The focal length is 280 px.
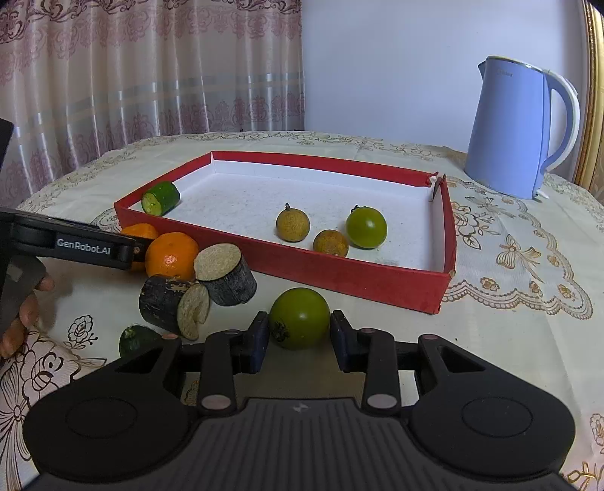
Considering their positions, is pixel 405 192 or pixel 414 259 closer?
pixel 414 259

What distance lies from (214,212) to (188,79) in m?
0.911

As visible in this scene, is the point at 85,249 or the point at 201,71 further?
the point at 201,71

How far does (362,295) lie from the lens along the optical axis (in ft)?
0.612

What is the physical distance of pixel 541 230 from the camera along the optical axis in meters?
0.267

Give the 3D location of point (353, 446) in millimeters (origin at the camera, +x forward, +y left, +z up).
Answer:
(43, -10, -37)

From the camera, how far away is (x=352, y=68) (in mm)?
1031

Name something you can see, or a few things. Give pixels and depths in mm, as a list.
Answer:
- tablecloth (509, 340): 149 mm
- green round fruit (299, 317): 127 mm

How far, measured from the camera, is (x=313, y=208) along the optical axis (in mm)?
298

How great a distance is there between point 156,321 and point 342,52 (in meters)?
1.287

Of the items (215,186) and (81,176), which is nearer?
(215,186)

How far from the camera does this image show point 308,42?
1.079 meters

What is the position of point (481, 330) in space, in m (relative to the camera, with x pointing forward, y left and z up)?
(0.159, -0.125, -0.055)

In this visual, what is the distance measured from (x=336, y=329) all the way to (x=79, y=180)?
62.3cm

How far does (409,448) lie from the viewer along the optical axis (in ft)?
0.133

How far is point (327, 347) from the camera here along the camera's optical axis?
0.519 ft

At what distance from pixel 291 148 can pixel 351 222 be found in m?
0.341

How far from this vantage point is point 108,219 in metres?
0.301
